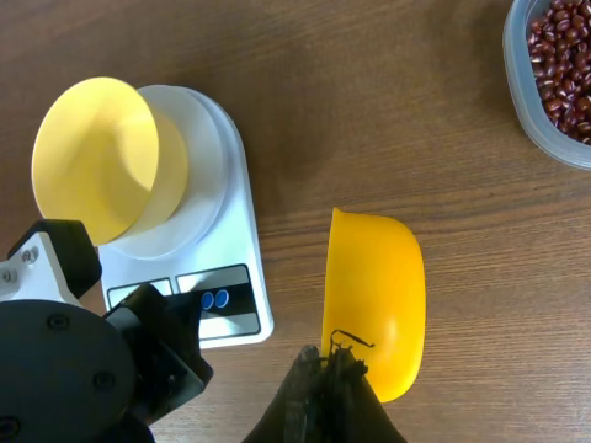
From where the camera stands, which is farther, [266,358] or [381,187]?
[266,358]

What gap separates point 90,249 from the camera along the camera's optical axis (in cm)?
24.9

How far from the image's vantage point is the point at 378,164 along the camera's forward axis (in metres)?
0.296

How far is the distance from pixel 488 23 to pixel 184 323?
30.0cm

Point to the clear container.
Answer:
[531, 117]

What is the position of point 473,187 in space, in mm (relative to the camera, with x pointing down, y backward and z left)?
(-24, -268, -124)

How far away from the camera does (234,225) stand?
0.314 metres

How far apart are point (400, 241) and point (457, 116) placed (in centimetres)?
19.2

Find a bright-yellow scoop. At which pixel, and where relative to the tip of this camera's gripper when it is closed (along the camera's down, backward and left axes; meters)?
[373, 302], offset (-0.011, -0.021, -0.015)

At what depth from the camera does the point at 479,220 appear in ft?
0.869

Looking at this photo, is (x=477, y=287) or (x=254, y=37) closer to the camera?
(x=477, y=287)

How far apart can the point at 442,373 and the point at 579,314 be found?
0.096m

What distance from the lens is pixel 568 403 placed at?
0.778 feet

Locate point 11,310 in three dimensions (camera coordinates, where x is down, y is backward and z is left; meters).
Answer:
(0.029, -0.137, 0.092)

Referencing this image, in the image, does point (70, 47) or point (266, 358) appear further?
point (70, 47)

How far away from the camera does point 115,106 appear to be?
32.0 cm

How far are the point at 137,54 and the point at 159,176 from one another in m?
0.195

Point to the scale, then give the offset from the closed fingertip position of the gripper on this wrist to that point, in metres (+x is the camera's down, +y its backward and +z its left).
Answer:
[229,185], offset (-0.063, -0.222, 0.058)

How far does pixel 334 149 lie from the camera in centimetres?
31.1

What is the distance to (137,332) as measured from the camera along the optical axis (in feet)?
0.717
